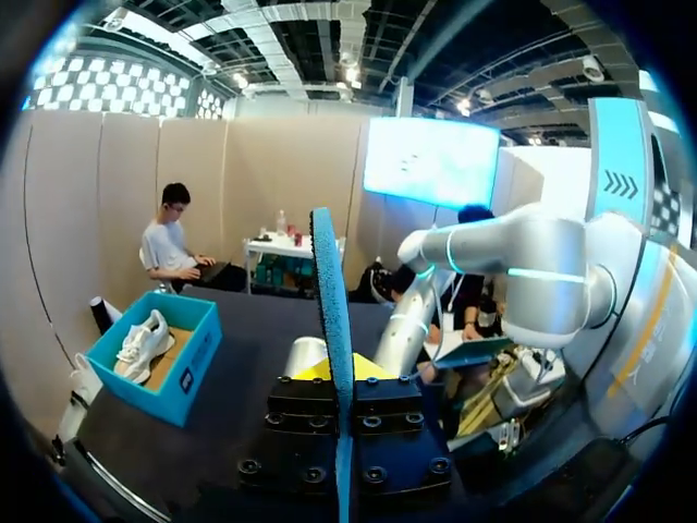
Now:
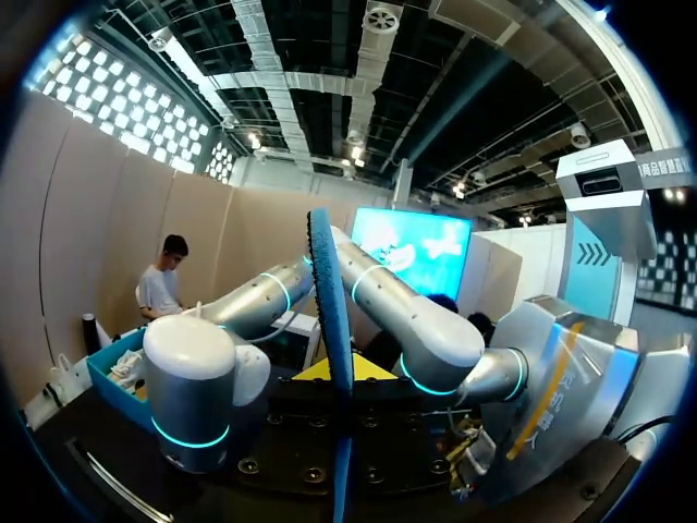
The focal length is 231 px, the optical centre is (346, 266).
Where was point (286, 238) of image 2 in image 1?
[293, 163]
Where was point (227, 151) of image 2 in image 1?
[213, 97]
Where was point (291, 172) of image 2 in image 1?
[285, 103]
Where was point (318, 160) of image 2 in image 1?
[312, 87]
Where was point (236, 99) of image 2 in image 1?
[213, 45]
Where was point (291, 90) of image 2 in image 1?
[271, 24]
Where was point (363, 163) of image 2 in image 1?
[360, 85]
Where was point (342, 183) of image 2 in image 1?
[340, 106]
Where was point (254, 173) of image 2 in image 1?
[245, 111]
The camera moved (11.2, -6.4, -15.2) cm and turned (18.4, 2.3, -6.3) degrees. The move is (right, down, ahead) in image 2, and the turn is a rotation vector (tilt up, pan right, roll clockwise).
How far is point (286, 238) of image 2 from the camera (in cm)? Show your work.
In image 1: (293, 163)
Lens distortion: too large to triangulate
Depth ~ 242.3 cm
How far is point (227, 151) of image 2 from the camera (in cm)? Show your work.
In image 1: (213, 97)
Lens distortion: too large to triangulate
Depth ~ 605.7 cm
